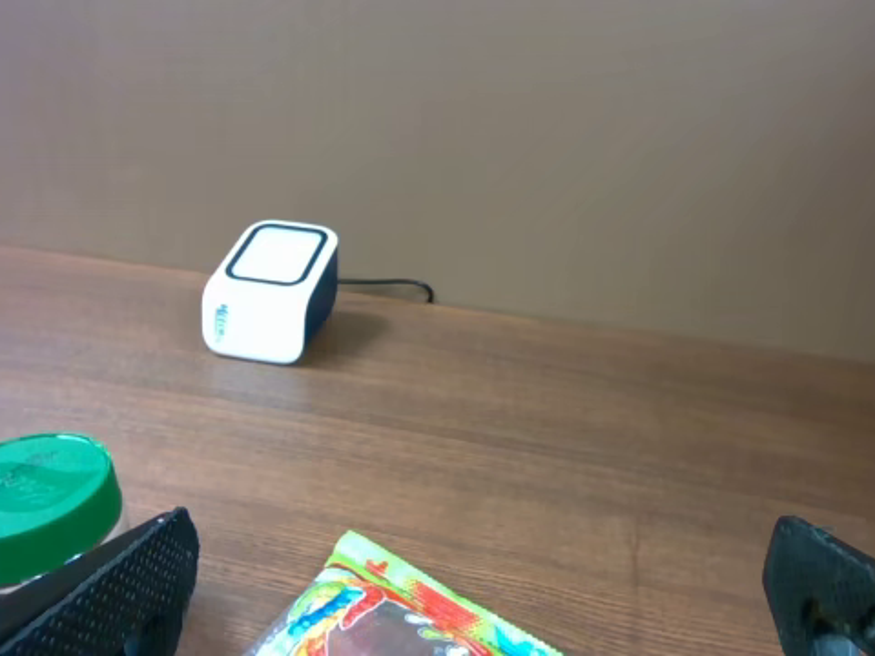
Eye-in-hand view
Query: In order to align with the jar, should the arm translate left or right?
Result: left
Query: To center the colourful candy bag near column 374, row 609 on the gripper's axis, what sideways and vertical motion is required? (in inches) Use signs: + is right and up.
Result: [-1.8, -5.6]
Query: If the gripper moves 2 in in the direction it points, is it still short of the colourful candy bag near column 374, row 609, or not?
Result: yes
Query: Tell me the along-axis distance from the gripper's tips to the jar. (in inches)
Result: 3.9
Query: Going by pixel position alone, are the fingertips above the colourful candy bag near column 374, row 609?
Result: yes
